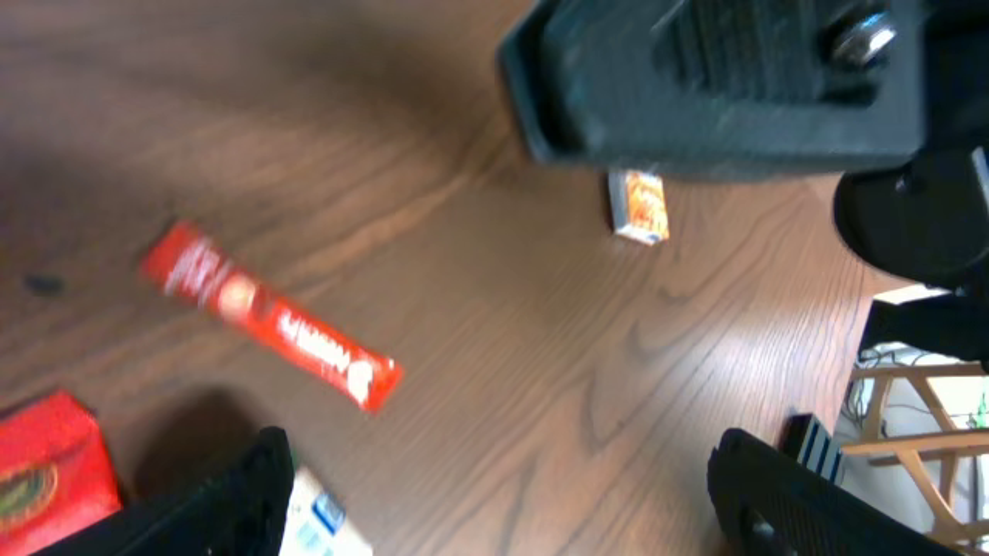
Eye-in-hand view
the red stick packet @ 190,269 lateral side vs the fingertips = left
alignment offset from the gripper's centerline to the red pouch @ 59,496 (millimetres; count left and down as positive) = (184, 102)
gripper approach offset of the red pouch @ 59,496 (millimetres) = 76
the red stick packet @ 190,269 forward separation from the fingertips along the tool axis (millimetres) = 187
